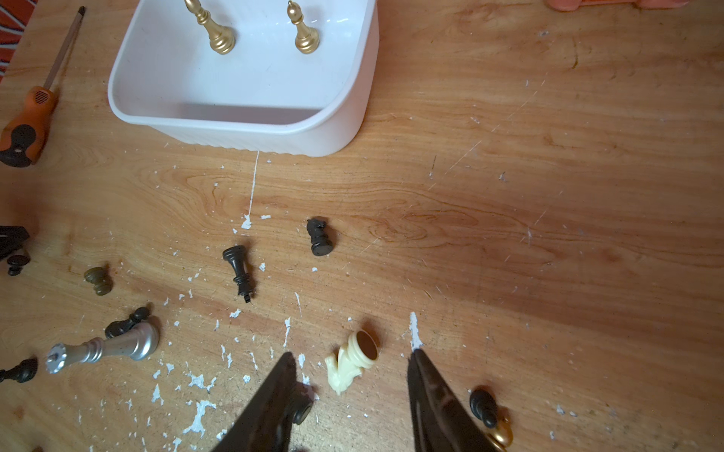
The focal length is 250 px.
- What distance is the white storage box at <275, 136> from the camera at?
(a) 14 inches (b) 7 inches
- (b)
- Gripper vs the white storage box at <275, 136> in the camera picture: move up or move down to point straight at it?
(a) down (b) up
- (b)
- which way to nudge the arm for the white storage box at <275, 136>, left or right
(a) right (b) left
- (b)
